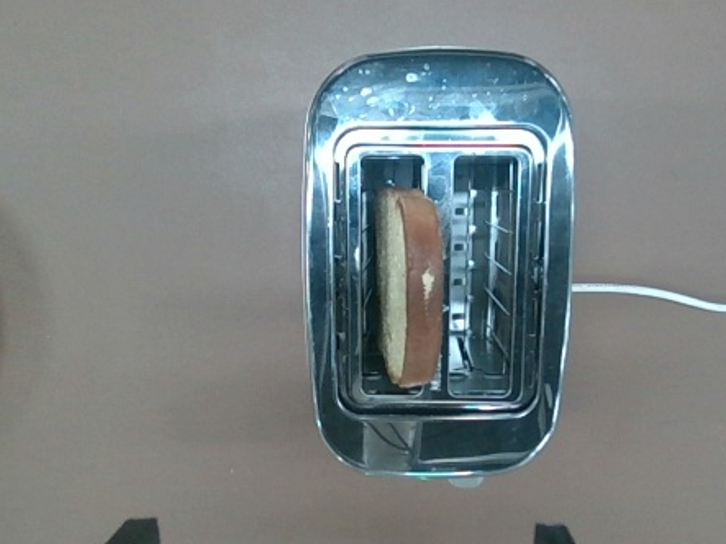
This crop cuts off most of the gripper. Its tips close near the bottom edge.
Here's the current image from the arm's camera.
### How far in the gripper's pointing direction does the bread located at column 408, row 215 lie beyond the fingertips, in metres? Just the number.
0.159

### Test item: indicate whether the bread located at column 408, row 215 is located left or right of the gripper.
right

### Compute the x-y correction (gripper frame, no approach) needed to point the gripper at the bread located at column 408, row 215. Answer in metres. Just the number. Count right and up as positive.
0.019, 0.087

